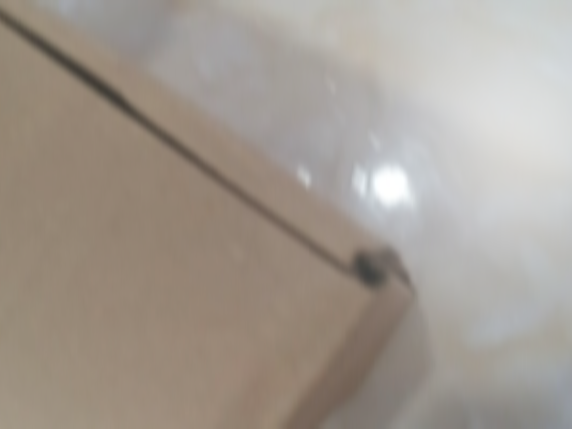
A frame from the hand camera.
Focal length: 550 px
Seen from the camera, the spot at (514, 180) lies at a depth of 12.0 centimeters.
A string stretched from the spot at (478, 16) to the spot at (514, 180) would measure 4.3 centimeters.
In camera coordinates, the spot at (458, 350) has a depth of 11.6 centimeters.
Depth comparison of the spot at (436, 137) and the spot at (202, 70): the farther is the spot at (202, 70).
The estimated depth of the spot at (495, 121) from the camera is 12.4 centimeters.
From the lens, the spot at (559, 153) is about 11.8 centimeters away.
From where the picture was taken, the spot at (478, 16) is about 13.0 centimeters away.
